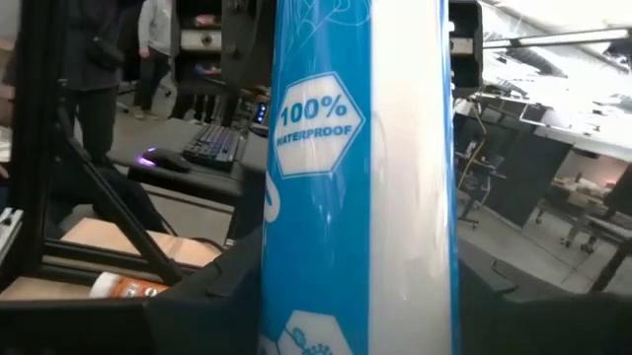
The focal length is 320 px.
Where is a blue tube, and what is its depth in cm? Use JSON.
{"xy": [358, 266], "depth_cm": 6.3}
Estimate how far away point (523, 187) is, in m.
4.59
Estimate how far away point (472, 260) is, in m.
0.07
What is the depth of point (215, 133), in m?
1.19
